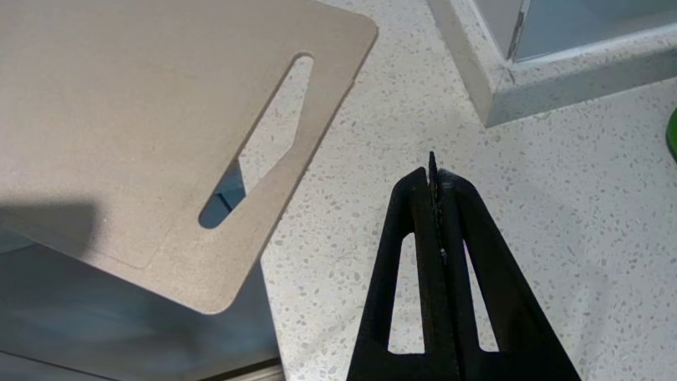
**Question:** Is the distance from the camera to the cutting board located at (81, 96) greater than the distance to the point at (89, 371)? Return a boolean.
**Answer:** False

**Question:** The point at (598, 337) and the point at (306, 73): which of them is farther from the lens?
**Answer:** The point at (306, 73), I'd say.

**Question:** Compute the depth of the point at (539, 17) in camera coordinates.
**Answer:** Looks like 304 mm.

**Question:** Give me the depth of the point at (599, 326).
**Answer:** Roughly 306 mm from the viewpoint.

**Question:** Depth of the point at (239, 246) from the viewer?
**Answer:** 344 mm.

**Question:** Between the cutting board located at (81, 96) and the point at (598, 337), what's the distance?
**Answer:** About 386 mm apart.

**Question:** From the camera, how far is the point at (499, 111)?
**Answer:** About 359 mm from the camera.

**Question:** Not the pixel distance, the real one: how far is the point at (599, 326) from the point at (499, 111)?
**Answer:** They're about 152 mm apart.

